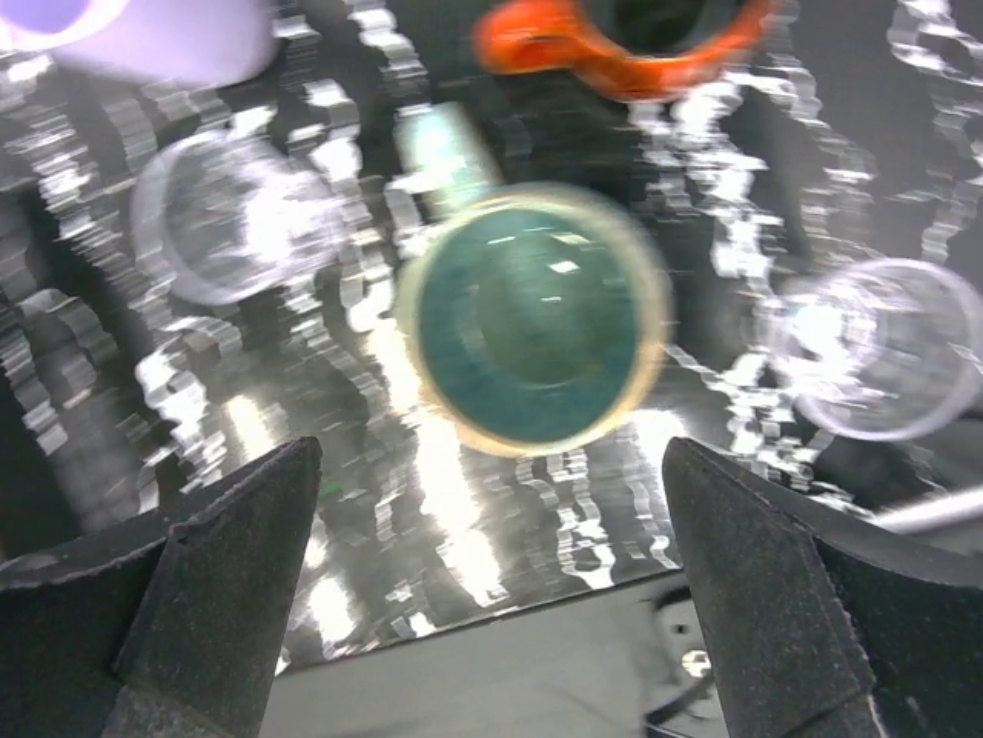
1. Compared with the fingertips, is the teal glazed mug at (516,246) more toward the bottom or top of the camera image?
top
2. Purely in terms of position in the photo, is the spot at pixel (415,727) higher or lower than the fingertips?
lower
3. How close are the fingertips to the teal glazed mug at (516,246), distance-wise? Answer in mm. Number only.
120
